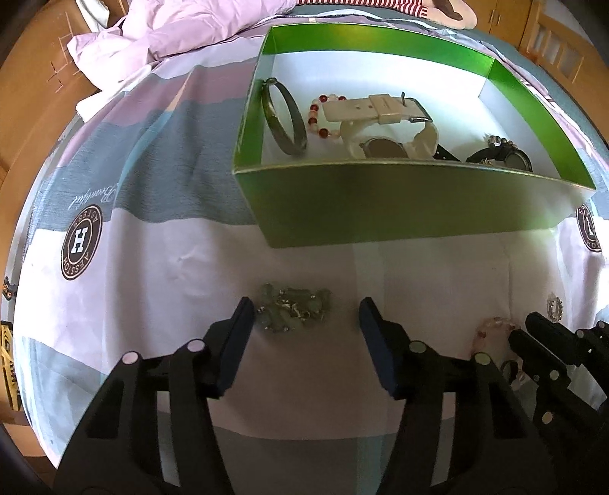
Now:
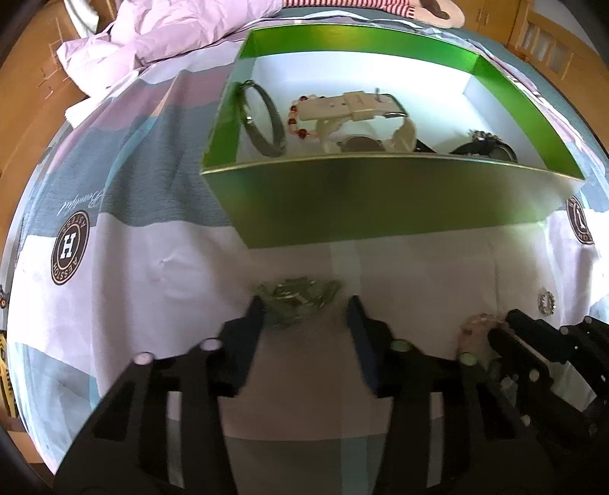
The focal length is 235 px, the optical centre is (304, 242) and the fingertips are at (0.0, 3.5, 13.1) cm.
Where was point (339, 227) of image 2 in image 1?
[365, 230]
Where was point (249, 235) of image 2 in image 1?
[273, 234]
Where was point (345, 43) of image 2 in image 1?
[361, 43]
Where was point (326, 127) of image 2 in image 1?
[351, 129]
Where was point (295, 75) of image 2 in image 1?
[313, 73]
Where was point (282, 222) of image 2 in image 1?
[311, 224]
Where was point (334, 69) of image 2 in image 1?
[350, 68]
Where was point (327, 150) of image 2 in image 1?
[352, 152]
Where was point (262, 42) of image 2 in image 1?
[281, 40]
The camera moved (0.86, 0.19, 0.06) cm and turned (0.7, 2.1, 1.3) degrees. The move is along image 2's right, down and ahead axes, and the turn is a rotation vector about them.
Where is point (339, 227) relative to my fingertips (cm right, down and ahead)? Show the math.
In image 1: (365, 230)
Lens distortion: too large to triangulate
Estimated depth ~ 12.1 cm
Right of the camera = (x - centre x) * depth / focal length = (339 - 304) * 12.1 / 235 = 1.8 cm
Down from the camera = (y - centre y) * depth / focal length = (227 - 242) * 12.1 / 235 = -0.8 cm
From the fingertips = (right, down, depth) - fingertips = (1.8, -0.8, 12.1) - (0.0, 3.5, 13.1) = (1.8, -4.3, -1.0) cm
Between the fingers? no
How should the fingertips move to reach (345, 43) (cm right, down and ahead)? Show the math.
In image 1: (361, 43)
Lens distortion: too large to triangulate
Estimated depth ~ 17.2 cm
Right of the camera ~ 4.1 cm
Down from the camera ~ -20.3 cm
From the fingertips = (right, down, depth) - fingertips = (4.1, -20.3, 17.2) - (0.0, 3.5, 13.1) = (4.1, -23.8, 4.1) cm
Between the fingers? no
